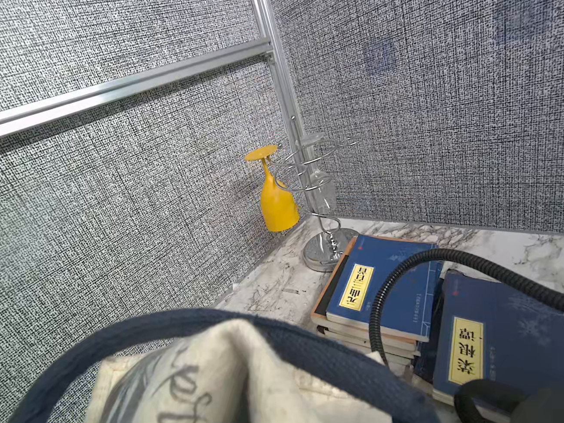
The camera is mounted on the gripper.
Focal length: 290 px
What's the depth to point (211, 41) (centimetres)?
68.6
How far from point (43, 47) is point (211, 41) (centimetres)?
35.5
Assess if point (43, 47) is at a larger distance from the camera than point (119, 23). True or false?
false
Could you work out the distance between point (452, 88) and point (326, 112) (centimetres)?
29.1
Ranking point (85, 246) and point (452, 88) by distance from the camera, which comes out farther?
point (452, 88)
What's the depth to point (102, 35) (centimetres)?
50.6
